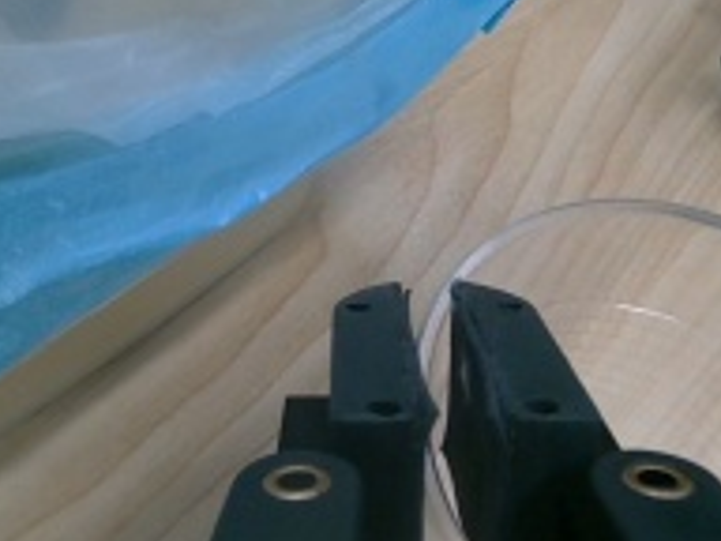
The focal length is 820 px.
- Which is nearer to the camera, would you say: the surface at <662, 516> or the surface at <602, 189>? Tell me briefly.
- The surface at <662, 516> is the nearer one.
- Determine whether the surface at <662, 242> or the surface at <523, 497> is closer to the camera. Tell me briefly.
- Pretty sure it's the surface at <523, 497>.
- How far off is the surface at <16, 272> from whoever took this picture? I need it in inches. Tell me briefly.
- I'd say 3.5 inches.
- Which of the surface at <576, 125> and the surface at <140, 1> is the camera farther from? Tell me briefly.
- The surface at <576, 125> is the farther one.
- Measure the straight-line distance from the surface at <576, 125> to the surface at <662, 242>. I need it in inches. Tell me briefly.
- The distance is about 2.0 inches.
